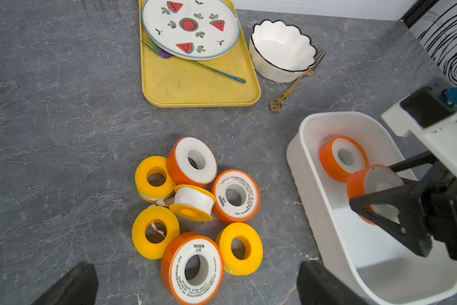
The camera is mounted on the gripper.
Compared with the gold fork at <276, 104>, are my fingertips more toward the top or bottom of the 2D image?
Bottom.
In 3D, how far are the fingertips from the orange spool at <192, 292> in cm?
18.6 cm.
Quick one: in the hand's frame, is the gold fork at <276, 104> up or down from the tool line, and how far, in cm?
Down by 4.1 cm.
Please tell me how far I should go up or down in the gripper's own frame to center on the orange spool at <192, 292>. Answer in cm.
Down by 16.2 cm.
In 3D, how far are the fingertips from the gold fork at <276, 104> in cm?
38.9 cm.
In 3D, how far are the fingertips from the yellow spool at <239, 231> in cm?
21.4 cm.
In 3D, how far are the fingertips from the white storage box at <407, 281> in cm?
37.4 cm.
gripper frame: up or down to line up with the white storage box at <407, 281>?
Down.
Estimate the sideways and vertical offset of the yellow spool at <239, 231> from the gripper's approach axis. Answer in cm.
Right by 5.7 cm / down by 14.0 cm.
